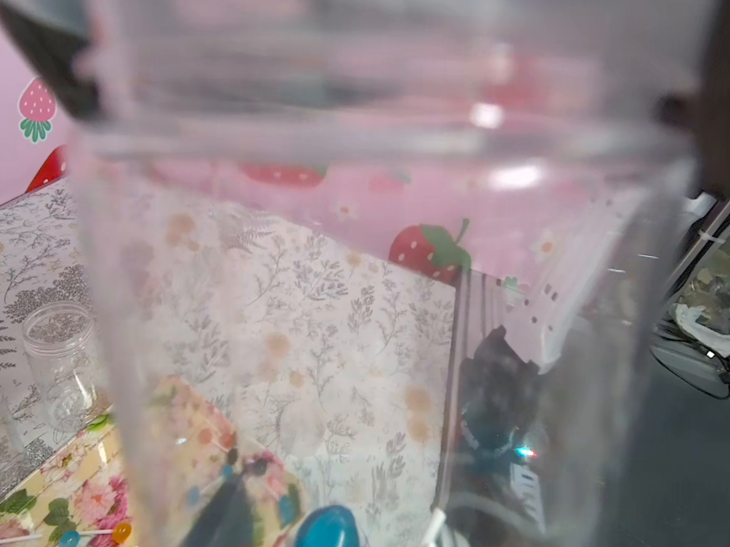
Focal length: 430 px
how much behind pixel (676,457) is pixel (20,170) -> Estimated 0.100 meters.
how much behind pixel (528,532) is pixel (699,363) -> Estimated 0.269 meters.
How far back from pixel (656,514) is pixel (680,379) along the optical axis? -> Pixel (680,379) is farther by 0.174 meters.
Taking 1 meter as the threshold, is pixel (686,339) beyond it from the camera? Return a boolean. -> false
